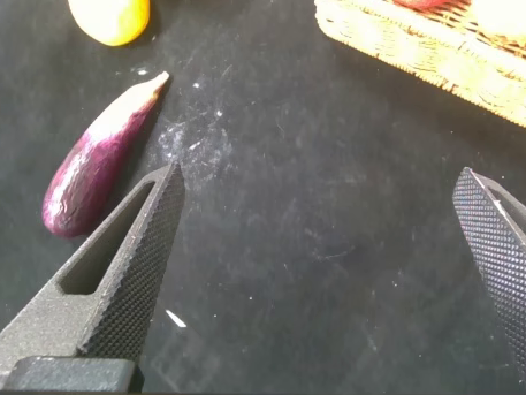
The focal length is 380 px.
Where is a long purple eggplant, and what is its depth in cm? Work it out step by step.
Pixel: (84, 176)
Opposite edges: (59, 234), (129, 89)
Span in pixels = √((129 - 59)² + (234 - 89)²) = 161 px
Real span ≈ 14.3 cm
Depth = focal length · real span / span in pixels = 380 · 14.3 / 161 = 33.8 cm
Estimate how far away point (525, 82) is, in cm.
20.4
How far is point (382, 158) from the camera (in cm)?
28.1
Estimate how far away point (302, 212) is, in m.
0.29
